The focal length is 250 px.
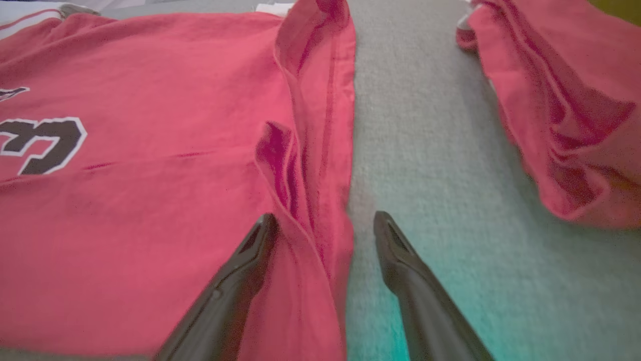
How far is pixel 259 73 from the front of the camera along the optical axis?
15.0 cm

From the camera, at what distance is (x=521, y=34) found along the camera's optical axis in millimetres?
104

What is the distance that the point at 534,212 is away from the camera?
0.105m

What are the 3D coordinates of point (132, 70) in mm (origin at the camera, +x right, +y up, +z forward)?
(-124, 86, 159)

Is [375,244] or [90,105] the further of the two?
[90,105]

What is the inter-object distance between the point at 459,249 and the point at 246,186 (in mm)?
94

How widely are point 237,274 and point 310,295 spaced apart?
0.027 metres

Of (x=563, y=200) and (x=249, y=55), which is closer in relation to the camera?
(x=563, y=200)

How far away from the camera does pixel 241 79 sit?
0.485ft

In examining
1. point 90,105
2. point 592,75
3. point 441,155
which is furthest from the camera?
point 90,105

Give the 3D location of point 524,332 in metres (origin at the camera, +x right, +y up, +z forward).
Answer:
(0.072, -0.047, 0.085)

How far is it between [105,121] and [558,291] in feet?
0.762

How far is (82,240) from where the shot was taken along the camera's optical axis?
0.101 metres

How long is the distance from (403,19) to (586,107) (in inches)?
6.57

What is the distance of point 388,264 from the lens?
8.4 cm

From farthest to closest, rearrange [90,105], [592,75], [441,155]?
[90,105], [441,155], [592,75]

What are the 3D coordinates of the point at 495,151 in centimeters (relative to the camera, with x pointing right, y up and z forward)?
(8.7, 2.4, 12.1)

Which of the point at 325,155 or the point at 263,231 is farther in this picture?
the point at 325,155

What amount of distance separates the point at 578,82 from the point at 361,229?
0.092 m

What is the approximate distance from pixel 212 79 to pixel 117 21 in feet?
0.342

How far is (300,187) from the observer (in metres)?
0.106

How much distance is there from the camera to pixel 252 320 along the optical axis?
0.087m

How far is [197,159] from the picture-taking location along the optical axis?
0.119 meters
